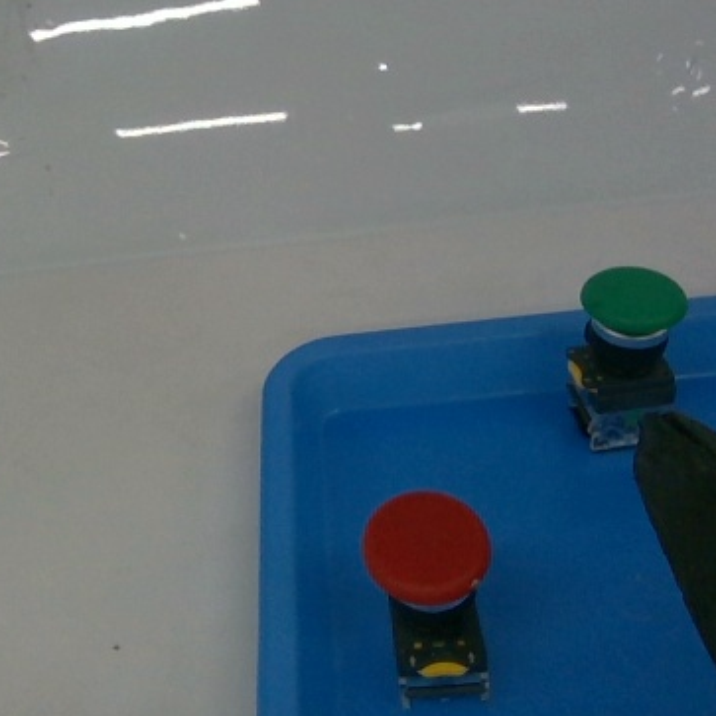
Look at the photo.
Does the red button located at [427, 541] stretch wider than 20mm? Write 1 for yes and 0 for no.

1

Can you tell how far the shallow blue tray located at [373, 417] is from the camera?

Roughly 38.0cm.

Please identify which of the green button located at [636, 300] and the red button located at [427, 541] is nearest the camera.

The red button.

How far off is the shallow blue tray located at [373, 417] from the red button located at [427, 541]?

Roughly 14.2cm.

